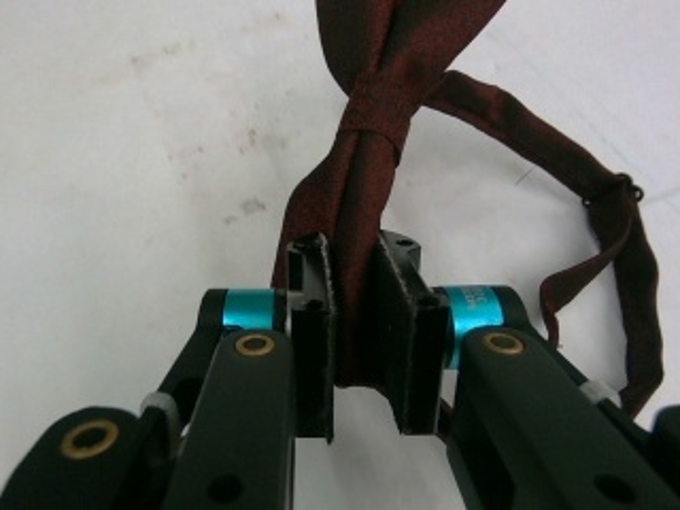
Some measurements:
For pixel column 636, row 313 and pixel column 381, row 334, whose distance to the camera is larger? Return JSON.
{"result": "pixel column 636, row 313"}
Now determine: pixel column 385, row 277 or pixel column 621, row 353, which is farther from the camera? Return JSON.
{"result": "pixel column 621, row 353"}
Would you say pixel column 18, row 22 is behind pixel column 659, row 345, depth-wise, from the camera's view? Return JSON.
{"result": true}
